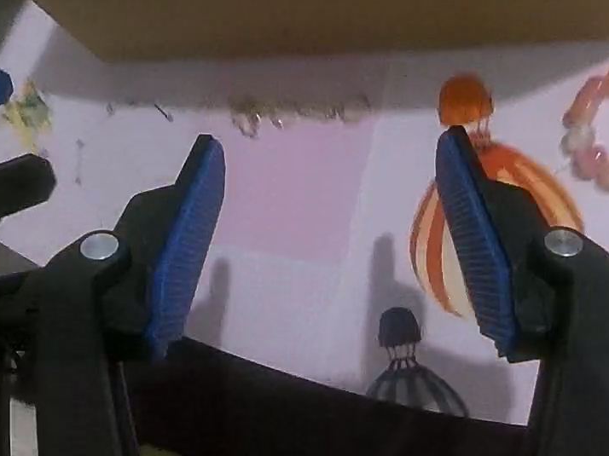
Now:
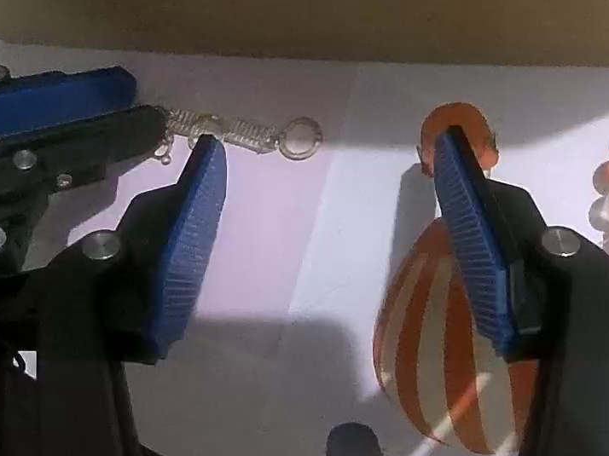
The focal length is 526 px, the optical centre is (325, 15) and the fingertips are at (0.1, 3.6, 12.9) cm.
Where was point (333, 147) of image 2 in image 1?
[377, 113]
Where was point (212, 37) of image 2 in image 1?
[281, 43]
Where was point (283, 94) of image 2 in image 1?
[336, 80]
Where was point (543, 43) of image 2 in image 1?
[519, 31]
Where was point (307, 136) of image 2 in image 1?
[359, 106]
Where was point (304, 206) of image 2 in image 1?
[356, 157]
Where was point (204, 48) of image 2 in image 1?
[275, 52]
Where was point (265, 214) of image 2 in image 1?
[324, 168]
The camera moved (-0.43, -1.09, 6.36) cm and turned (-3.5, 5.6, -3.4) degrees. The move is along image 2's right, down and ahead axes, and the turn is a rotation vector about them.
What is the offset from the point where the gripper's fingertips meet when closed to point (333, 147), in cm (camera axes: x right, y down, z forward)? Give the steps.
Same point in image 1: (377, 113)
Lens distortion: small
With the camera's turn undone = (377, 113) rotated by (3.5, -5.6, 3.4) degrees = (320, 81)
Parallax in y = 81 - 147 = -66 px
Pixels from centre = 81 - 15 = 66 px
Depth = (focal length * move down - pixels from centre * move ahead) / parallax = (526 * (-1.09) - 66 * 6.36) / (-66) = (-573.34 - 419.76) / (-66) = -993.1 / (-66) = 15.0 cm
Right of the camera = (x - centre x) * depth / focal length = (333 - 325) * 15.0 / 526 = 0.2 cm
Down from the camera = (y - centre y) * depth / focal length = (147 - 15) * 15.0 / 526 = 3.8 cm
Offset = (right, down, depth) - fingertips = (0.2, 3.8, 15.0) - (0.1, 3.6, 12.9) = (0.1, 0.2, 2.1) cm
Between the fingers? no
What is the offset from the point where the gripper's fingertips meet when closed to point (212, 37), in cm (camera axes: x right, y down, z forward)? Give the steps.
Same point in image 1: (281, 43)
Lens distortion: small
With the camera's turn undone = (281, 43) rotated by (3.5, -5.6, 3.4) degrees = (228, 7)
Parallax in y = 7 - 37 = -30 px
Pixels from centre = 7 - 15 = -8 px
Depth = (focal length * move down - pixels from centre * move ahead) / parallax = (526 * (-1.09) - (-8) * 6.36) / (-30) = (-573.34 - (-50.88)) / (-30) = -522.46 / (-30) = 17.4 cm
Right of the camera = (x - centre x) * depth / focal length = (212 - 325) * 17.4 / 526 = -3.7 cm
Down from the camera = (y - centre y) * depth / focal length = (37 - 15) * 17.4 / 526 = 0.7 cm
Offset = (right, down, depth) - fingertips = (-3.7, 0.7, 17.4) - (0.1, 3.6, 12.9) = (-3.8, -2.9, 4.5) cm
Between the fingers? no
